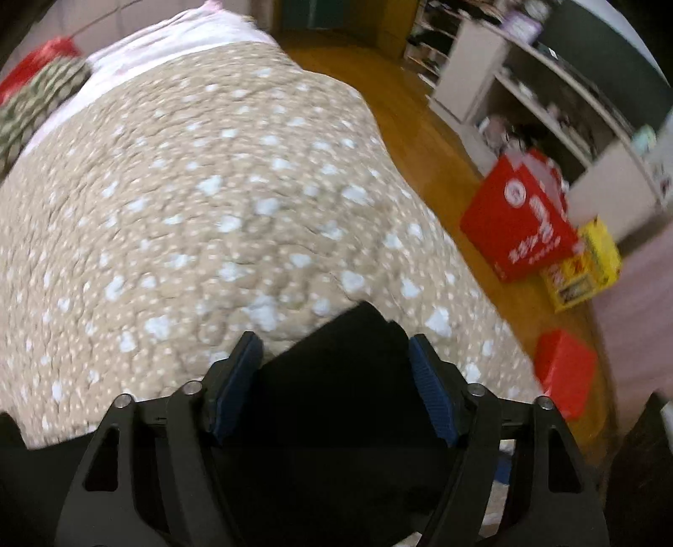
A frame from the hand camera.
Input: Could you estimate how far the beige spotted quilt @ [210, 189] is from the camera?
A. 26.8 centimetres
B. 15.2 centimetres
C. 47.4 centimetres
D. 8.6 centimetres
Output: B. 15.2 centimetres
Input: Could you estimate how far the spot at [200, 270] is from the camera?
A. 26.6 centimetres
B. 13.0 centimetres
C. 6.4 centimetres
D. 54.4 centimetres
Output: B. 13.0 centimetres
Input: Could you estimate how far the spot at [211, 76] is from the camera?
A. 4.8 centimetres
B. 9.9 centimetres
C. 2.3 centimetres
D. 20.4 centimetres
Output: D. 20.4 centimetres
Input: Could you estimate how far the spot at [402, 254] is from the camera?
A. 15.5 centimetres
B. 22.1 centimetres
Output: A. 15.5 centimetres
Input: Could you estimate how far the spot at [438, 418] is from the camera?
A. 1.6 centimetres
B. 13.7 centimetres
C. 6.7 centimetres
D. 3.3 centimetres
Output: C. 6.7 centimetres
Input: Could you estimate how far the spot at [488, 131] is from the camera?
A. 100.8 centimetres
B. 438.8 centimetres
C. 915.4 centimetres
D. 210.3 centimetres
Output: A. 100.8 centimetres
